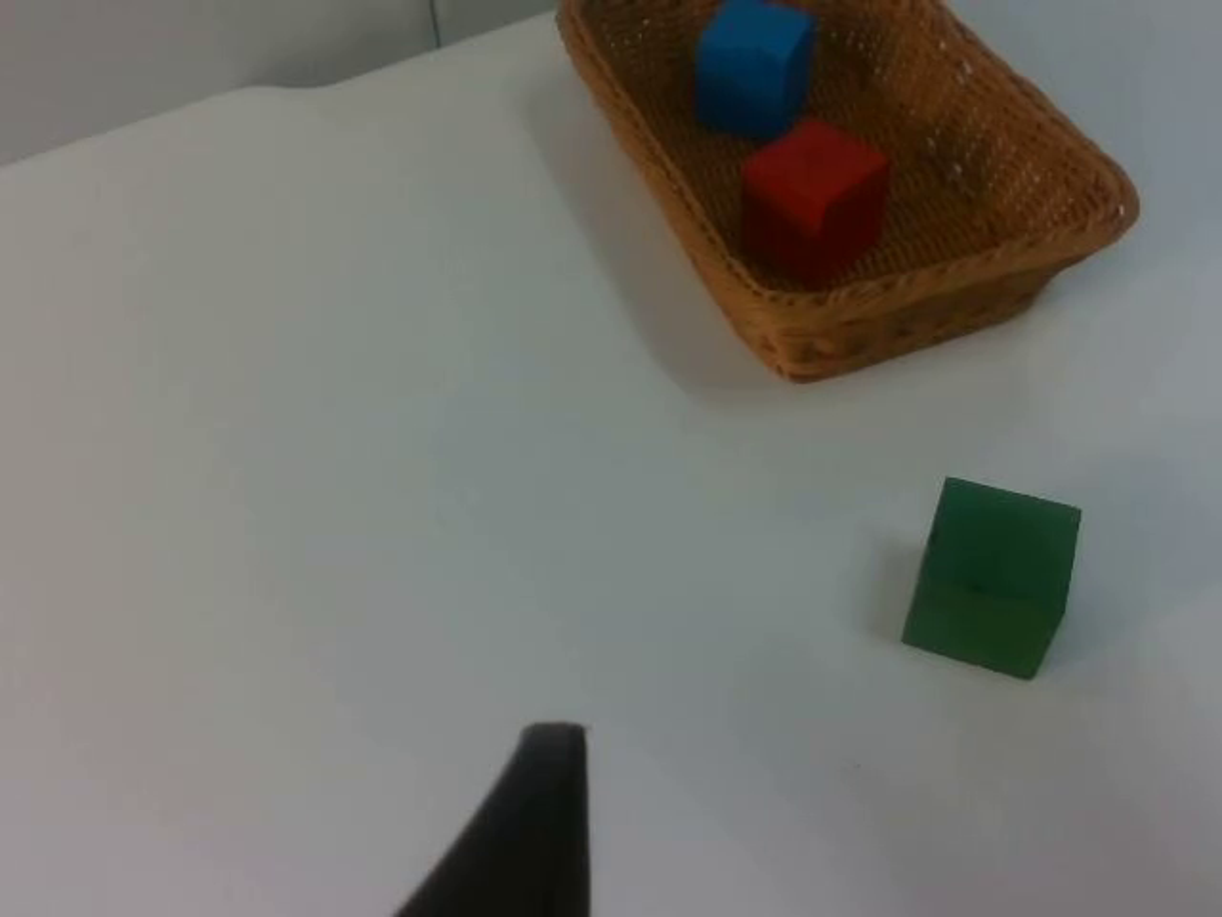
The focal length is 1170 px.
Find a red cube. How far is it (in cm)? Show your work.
Location: (816, 186)
Edge pixels: (777, 269), (845, 134)
Apparent size = √((845 − 777)² + (269 − 134)²) = 151 px
True size ≈ 6.9 cm
Distance from the camera = focal length × true size / apparent size = 1170 × 6.9 / 151 = 53.5 cm
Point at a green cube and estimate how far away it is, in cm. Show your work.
Location: (990, 597)
Edge pixels: (973, 663), (1017, 495)
Apparent size = √((1017 − 973)² + (663 − 495)²) = 174 px
True size ≈ 6.5 cm
Distance from the camera = focal length × true size / apparent size = 1170 × 6.5 / 174 = 43.7 cm
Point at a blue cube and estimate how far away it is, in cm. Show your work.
Location: (757, 46)
Edge pixels: (697, 58), (808, 80)
Apparent size = √((808 − 697)² + (80 − 58)²) = 113 px
True size ≈ 6.4 cm
Distance from the camera = focal length × true size / apparent size = 1170 × 6.4 / 113 = 66.3 cm
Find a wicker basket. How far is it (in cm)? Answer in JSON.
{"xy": [1003, 195], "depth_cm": 58.5}
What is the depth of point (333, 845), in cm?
41.2
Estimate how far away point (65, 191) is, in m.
0.659
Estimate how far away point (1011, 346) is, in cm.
55.6
